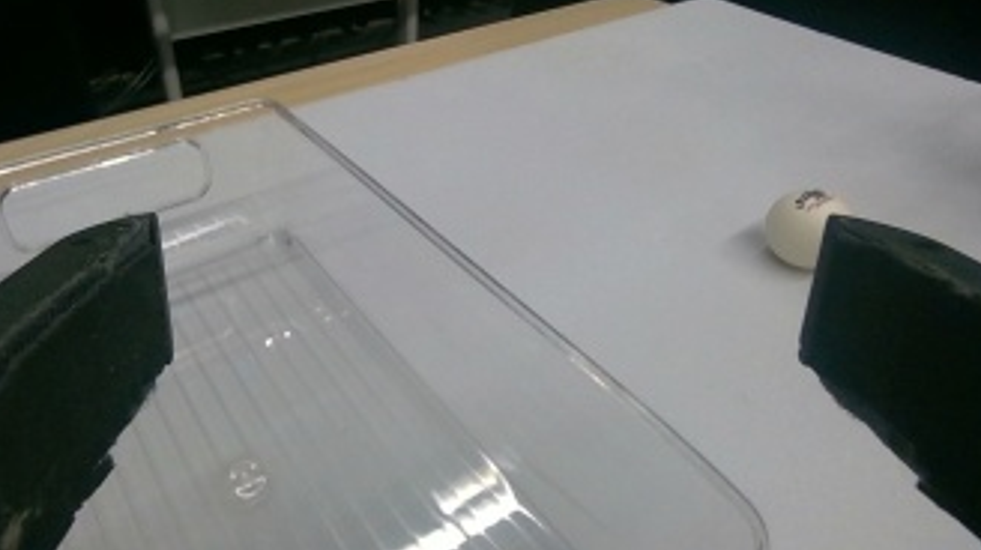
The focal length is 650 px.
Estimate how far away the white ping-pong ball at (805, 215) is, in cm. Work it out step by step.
Real size ≈ 3.7 cm
Opposite edges: (780, 255), (821, 192)
Size in pixels = √((821 − 780)² + (255 − 192)²) = 75 px
Depth = focal length × real size ÷ size in pixels = 650 × 3.7 ÷ 75 = 32.1 cm
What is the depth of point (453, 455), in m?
0.246
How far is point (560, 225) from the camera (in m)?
0.369
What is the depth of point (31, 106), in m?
1.394
